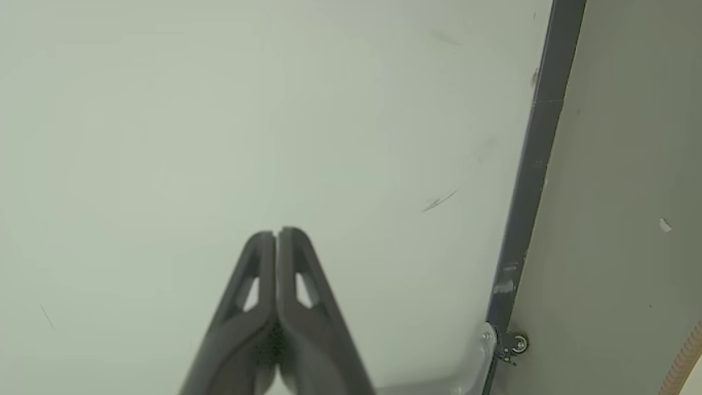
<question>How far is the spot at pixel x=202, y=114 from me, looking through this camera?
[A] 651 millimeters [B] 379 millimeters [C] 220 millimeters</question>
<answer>[A] 651 millimeters</answer>
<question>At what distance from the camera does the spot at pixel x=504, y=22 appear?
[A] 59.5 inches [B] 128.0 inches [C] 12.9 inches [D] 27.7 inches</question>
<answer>[D] 27.7 inches</answer>
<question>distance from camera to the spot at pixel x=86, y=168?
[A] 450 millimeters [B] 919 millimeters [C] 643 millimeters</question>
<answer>[C] 643 millimeters</answer>
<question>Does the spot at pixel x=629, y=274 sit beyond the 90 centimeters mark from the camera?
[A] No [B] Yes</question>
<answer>[A] No</answer>
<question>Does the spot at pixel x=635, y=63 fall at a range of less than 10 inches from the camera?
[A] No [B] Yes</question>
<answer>[A] No</answer>
